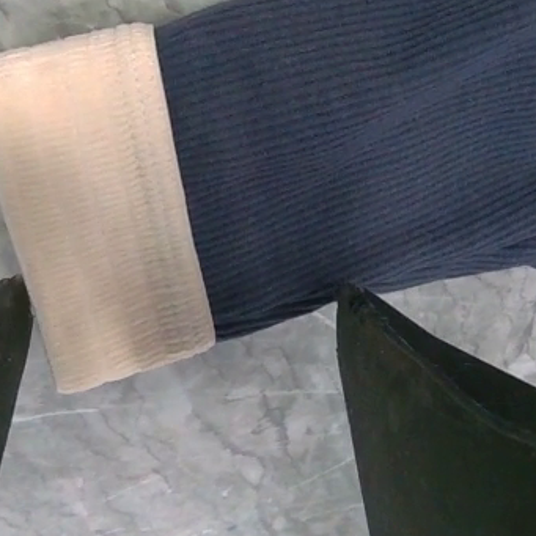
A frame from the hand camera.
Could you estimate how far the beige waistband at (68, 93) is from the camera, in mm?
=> Depth: 127 mm.
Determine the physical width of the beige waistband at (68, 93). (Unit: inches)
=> Probably around 1.4 in.
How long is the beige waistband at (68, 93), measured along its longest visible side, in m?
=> I make the beige waistband at (68, 93) about 0.071 m.
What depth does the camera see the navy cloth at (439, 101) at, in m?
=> 0.141 m.
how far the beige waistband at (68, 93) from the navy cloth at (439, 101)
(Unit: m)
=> roughly 0.075 m
